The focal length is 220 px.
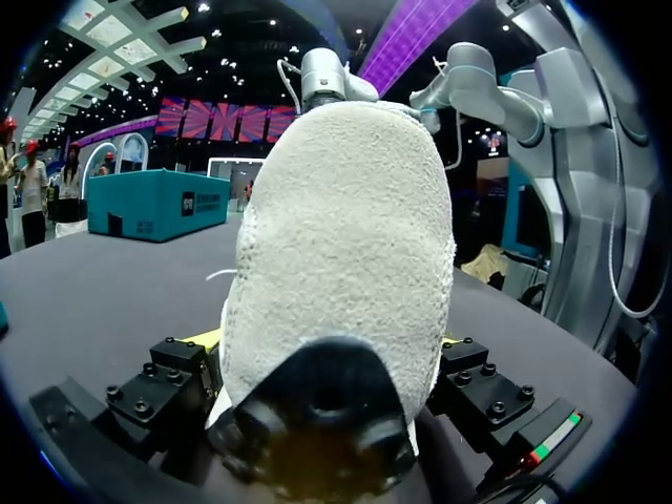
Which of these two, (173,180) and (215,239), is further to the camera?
(215,239)

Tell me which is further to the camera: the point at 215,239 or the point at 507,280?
the point at 507,280

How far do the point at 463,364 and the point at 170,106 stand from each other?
6.633 meters

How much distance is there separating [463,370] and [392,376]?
0.040 m

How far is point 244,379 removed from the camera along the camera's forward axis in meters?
0.047

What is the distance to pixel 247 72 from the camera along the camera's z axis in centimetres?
398.3

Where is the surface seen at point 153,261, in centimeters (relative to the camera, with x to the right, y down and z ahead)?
(-25.2, 1.5, 24.8)

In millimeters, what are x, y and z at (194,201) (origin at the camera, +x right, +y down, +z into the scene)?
(-321, -121, 457)

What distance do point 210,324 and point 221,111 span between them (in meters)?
5.991

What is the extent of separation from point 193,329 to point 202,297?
0.057 m

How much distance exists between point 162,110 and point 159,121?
313 mm

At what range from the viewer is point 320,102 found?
0.352m

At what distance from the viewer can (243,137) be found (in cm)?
469.3

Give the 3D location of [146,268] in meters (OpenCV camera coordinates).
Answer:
(-0.243, 0.022, 0.223)

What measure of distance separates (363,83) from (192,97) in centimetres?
599.9

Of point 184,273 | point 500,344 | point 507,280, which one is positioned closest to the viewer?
point 500,344

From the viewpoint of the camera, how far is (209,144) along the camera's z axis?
4.414m

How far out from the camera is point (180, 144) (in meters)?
4.087

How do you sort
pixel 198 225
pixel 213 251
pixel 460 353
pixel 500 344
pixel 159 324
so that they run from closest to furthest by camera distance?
pixel 460 353 < pixel 159 324 < pixel 500 344 < pixel 213 251 < pixel 198 225

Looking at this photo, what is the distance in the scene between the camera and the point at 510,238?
1.751 meters

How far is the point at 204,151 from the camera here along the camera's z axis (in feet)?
14.473

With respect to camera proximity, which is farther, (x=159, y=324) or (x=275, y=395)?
(x=159, y=324)

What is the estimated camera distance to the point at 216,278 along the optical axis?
0.241 meters
